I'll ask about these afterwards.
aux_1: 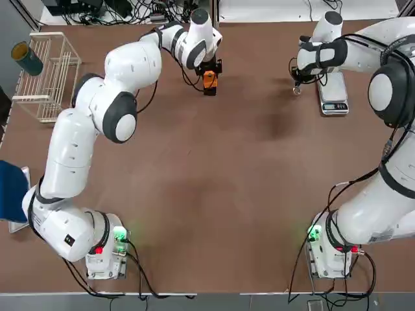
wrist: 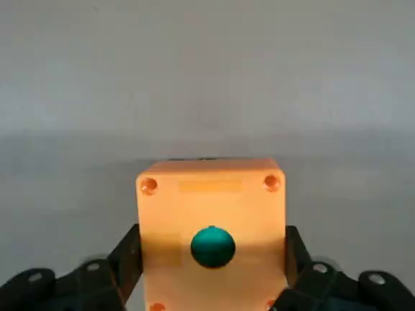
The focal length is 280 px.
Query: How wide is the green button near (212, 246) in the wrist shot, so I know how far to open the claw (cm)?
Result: 2.2 centimetres
